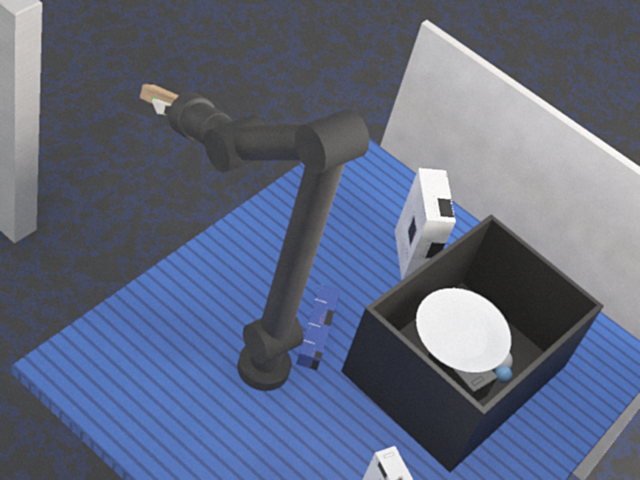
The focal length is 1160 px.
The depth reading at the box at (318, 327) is 2.37 m.
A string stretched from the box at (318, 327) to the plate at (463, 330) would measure 0.30 m.
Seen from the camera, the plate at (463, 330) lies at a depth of 2.29 m.
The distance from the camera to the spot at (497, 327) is 2.31 m.
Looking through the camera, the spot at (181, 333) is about 2.34 m away.
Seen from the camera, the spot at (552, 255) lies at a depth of 2.91 m.
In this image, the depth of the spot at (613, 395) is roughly 2.46 m.
